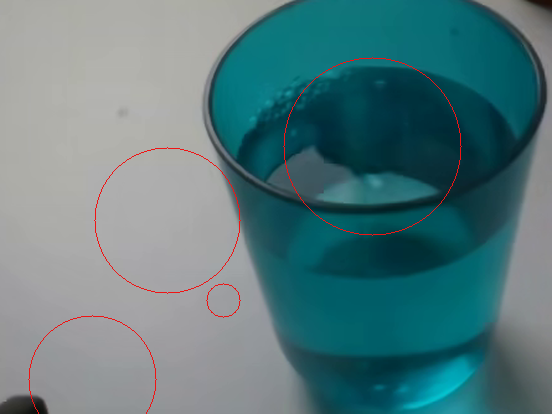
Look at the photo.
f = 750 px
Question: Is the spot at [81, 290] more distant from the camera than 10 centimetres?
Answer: yes

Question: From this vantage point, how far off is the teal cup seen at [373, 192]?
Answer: 20.6 centimetres

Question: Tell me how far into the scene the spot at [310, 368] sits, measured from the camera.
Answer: 19.7 centimetres

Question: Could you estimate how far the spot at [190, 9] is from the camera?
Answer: 34.5 centimetres

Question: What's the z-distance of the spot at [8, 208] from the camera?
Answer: 28.1 centimetres

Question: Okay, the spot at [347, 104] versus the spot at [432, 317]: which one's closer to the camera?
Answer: the spot at [432, 317]

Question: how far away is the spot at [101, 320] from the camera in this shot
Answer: 24.3 centimetres

